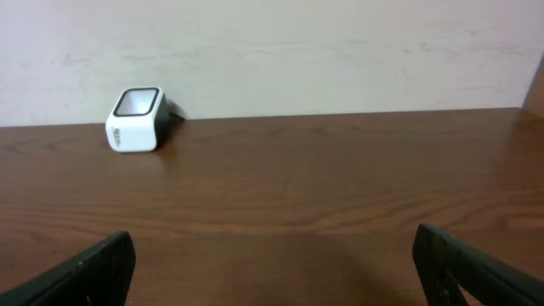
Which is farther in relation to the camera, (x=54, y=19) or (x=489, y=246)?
(x=54, y=19)

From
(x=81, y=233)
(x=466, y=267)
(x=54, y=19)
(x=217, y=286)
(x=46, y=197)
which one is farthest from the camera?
(x=54, y=19)

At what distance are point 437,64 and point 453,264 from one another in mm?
587

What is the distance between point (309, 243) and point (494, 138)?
413 mm

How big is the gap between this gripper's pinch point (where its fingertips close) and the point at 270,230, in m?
0.24

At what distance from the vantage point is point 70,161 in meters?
0.48

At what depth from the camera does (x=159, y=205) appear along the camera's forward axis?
0.37 meters

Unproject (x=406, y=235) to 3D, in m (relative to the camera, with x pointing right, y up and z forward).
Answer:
(0.154, -0.093, 0.308)

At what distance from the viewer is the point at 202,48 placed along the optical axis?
1.787 feet

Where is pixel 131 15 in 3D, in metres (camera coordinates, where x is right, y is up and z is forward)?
(-0.262, 0.258, 0.519)

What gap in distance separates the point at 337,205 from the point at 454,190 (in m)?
0.16

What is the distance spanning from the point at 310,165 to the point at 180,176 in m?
0.20

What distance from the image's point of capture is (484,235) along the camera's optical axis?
30.1cm

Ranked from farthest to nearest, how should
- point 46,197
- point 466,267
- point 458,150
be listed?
point 458,150 → point 46,197 → point 466,267

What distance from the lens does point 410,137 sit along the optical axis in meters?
0.50

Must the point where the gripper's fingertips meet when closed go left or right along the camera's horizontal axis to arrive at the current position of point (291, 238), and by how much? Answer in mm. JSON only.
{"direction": "right", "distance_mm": 26}

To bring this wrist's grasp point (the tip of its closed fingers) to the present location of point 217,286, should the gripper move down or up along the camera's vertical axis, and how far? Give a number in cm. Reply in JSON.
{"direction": "down", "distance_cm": 9.5}

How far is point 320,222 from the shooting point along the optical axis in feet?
1.09

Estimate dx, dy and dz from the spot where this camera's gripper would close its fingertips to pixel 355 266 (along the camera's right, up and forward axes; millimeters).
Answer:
(87, -81, 182)

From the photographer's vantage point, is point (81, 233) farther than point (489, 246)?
Yes

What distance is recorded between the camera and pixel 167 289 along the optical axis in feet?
0.87

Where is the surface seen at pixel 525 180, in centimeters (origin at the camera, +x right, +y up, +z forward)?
(35.6, -4.0, 37.9)

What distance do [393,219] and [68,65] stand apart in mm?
669

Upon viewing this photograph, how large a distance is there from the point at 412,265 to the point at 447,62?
450mm

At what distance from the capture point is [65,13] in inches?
20.45

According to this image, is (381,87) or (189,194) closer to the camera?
(189,194)

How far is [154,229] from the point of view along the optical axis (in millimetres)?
335
